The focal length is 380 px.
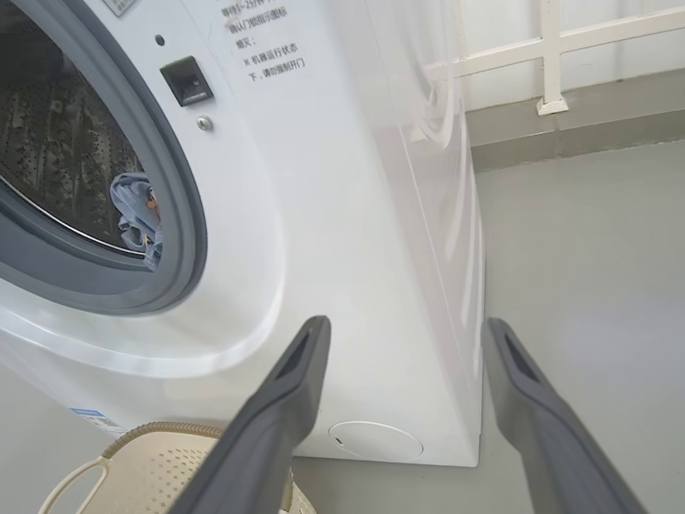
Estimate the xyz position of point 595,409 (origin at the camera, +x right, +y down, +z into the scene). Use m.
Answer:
(0.302, 0.183, 0.419)

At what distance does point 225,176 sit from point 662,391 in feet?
1.694

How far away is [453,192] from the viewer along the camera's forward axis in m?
0.397

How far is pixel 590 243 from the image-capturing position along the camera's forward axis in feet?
2.063

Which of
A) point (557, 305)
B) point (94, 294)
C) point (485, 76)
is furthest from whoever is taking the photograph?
point (485, 76)

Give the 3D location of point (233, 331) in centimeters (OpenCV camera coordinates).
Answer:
(-9.8, 6.9, 36.7)

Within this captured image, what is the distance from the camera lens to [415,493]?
435 millimetres

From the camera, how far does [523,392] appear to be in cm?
7.2

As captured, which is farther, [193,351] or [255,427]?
[193,351]

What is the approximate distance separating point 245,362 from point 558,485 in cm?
33.8

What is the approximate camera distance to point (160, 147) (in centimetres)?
25.1

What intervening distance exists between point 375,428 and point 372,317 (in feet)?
0.572

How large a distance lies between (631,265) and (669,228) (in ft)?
0.379

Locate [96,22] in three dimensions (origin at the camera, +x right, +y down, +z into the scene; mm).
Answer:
(-128, -123, 215)

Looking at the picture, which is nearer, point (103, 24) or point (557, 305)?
point (103, 24)

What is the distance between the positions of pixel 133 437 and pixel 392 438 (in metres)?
0.325

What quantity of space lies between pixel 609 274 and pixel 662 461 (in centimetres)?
29.7

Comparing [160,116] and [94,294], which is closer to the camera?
[160,116]

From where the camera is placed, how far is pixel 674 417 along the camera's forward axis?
375mm

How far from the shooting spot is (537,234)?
699mm

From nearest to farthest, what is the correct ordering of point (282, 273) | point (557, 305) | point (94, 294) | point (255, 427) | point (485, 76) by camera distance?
point (255, 427)
point (282, 273)
point (94, 294)
point (557, 305)
point (485, 76)

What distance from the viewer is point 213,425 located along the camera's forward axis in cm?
49.2

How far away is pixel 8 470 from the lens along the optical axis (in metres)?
0.749
